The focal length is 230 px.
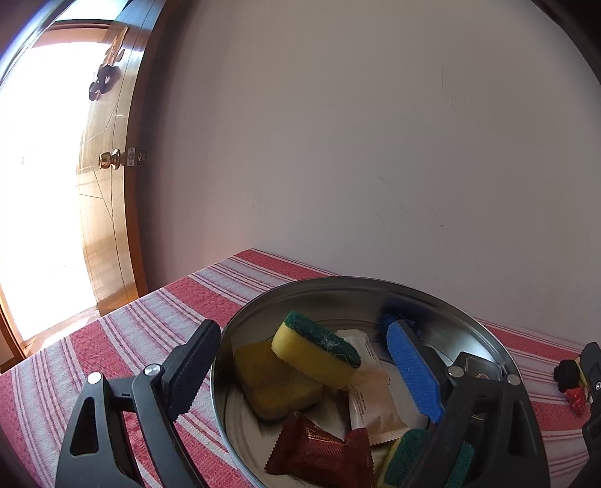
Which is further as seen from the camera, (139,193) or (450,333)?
(139,193)

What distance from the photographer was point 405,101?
0.277m

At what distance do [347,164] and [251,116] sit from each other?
22.3 centimetres

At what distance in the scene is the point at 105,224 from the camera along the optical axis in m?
0.584

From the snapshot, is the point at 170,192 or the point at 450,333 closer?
the point at 450,333

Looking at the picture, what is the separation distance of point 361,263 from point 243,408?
312 millimetres

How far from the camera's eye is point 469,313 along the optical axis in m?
0.333

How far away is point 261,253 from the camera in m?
0.464

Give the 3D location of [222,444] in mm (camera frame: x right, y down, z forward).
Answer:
(-57, 134, 117)

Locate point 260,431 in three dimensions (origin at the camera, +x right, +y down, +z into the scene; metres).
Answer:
(-0.031, 0.131, 0.134)

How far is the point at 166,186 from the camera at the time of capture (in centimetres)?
56.4

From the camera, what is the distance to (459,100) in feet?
0.775

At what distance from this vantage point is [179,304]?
0.879ft

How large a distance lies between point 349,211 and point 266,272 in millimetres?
176

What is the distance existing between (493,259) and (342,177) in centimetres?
29.7

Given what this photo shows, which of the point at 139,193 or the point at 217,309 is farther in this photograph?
the point at 139,193

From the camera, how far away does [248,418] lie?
0.142 m
